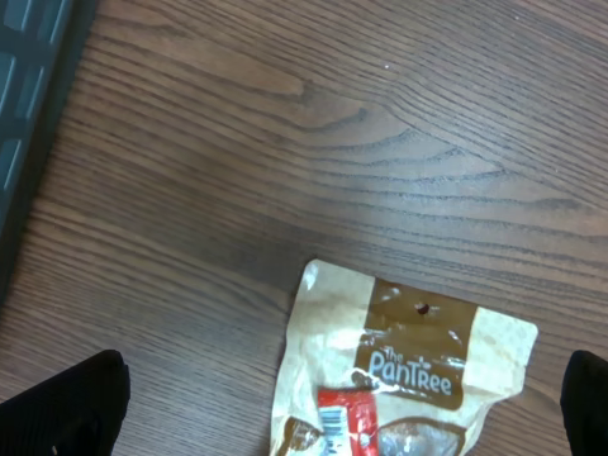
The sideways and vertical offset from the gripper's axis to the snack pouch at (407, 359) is 4 cm right and 11 cm down.
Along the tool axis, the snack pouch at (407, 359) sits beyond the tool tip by 12 cm.
